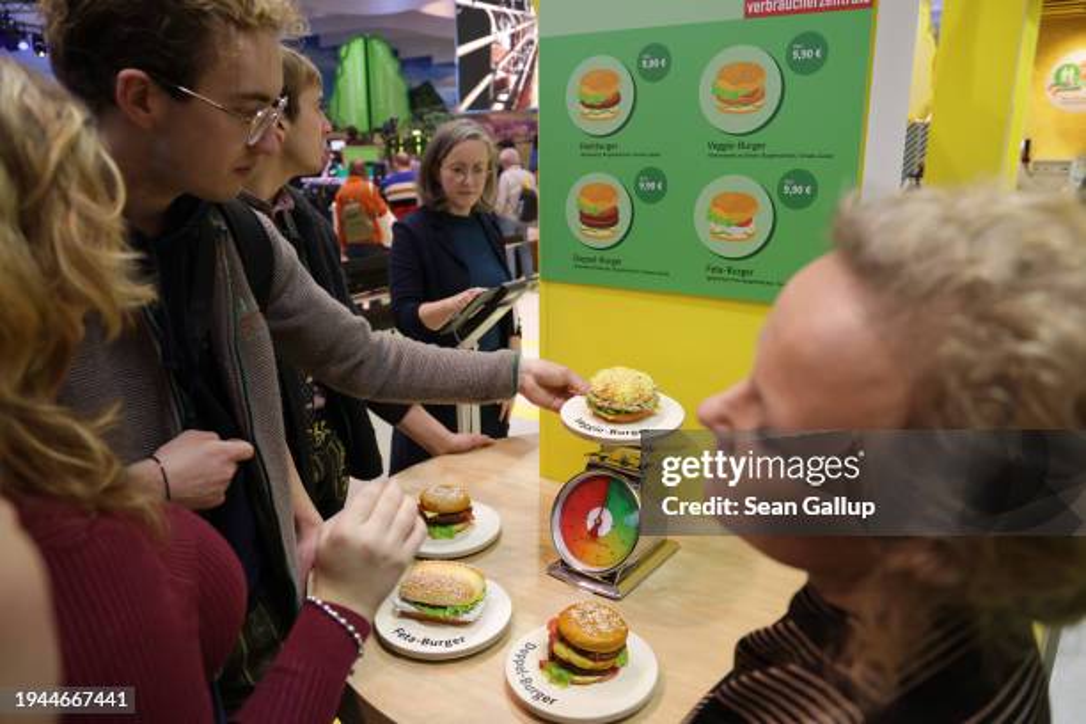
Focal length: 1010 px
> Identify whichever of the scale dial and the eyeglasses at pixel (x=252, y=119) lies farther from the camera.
The scale dial
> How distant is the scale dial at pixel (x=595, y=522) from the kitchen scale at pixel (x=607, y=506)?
0.03 meters
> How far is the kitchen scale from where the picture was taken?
1.33 meters
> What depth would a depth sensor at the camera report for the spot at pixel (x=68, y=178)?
0.74 meters
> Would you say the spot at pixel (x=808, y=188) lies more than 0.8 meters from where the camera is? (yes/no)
Yes
